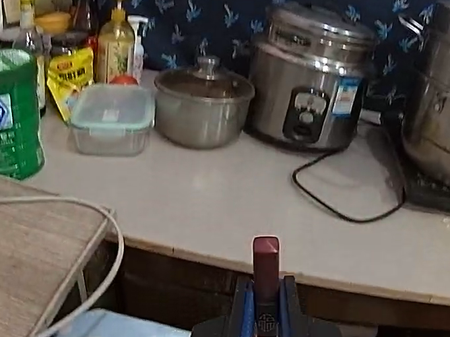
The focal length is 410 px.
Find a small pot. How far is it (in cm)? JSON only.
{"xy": [200, 103], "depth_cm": 69.5}
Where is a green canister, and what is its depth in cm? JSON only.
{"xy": [2, 80], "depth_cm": 46.2}
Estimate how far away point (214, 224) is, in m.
0.576
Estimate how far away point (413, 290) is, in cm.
52.8
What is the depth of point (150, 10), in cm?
98.2
